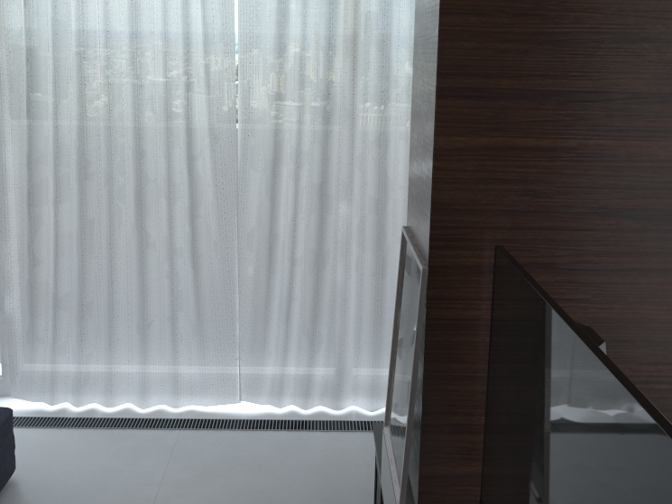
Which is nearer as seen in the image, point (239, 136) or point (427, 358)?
point (427, 358)

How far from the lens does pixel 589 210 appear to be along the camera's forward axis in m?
2.04

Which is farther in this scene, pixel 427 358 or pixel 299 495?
pixel 299 495

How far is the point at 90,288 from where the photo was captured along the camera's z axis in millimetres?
3801

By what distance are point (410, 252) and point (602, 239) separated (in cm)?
56

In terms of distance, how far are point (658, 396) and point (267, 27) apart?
2299 mm

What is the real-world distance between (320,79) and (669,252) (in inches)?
76.9

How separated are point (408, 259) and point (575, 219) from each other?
56 cm

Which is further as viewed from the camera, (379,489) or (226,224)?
(226,224)

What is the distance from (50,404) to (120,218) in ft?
3.26

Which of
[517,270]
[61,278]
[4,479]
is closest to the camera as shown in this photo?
[517,270]

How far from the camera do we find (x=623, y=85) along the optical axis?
77.3 inches

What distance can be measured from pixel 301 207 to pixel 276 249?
0.75 feet

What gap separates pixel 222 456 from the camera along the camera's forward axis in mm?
3536

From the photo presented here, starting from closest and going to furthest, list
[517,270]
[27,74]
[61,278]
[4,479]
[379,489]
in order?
[517,270] < [379,489] < [4,479] < [27,74] < [61,278]

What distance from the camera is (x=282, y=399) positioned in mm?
3957

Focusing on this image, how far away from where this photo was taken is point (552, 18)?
1918mm

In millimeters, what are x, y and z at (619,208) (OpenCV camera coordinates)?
(724, -111, 2041)

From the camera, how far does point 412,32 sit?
139 inches

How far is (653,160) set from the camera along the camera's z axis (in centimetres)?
201

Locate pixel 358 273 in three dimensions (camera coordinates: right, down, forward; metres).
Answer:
(0.11, 0.10, 3.85)

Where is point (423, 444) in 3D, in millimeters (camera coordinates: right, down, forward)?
(236, 520, 2193)

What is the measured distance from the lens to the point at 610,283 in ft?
6.86
